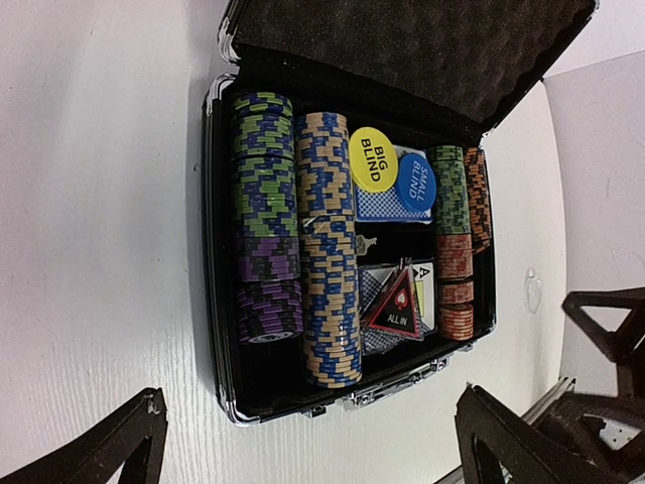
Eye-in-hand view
- Report the distance the yellow disc @ <373, 155> lies ahead of the fingertips along the gripper's heading. Report lengths in inches. A rough figure will do.
= 7
- Determine the displacement, expressed in the gripper frame, that brings the fingertips to the blue disc @ <415, 182>. Report lengths in inches. A rough figure will do. Count left and down and forward as positive.
= (-3, +0, +8)
- Please state the horizontal and vertical adjustment that aligns the gripper's axis with the yellow disc @ <373, 155>. Report lengths in inches. A rough figure will do. Use signs: + is left and down.
= (-2, -1)
